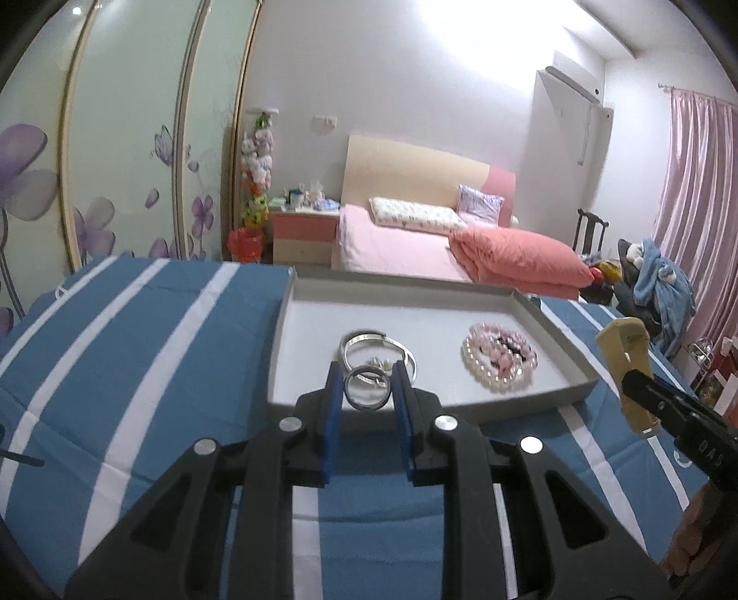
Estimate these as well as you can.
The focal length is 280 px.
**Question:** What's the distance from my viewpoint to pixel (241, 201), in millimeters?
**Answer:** About 1939 mm

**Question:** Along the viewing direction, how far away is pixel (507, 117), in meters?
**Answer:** About 1.88 m

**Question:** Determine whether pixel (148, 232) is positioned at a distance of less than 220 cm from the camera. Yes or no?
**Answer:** Yes

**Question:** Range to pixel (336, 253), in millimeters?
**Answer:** About 1697 mm

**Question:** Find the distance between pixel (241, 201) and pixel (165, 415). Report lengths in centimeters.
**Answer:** About 214 cm

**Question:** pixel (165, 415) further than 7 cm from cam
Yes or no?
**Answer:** Yes

